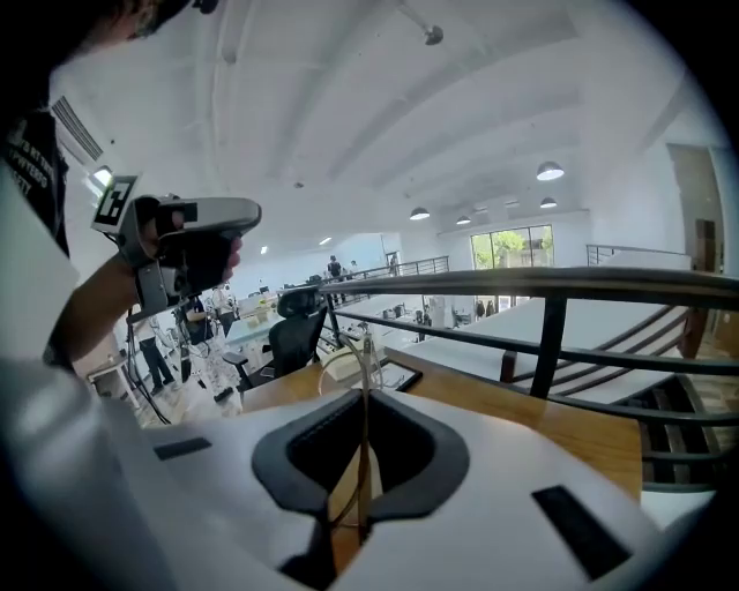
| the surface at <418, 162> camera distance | 3.531 m |
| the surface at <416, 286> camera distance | 0.652 m |
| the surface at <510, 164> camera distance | 3.153 m |
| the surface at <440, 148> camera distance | 3.058 m |
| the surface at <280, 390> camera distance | 0.549 m |
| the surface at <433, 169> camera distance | 3.907 m |
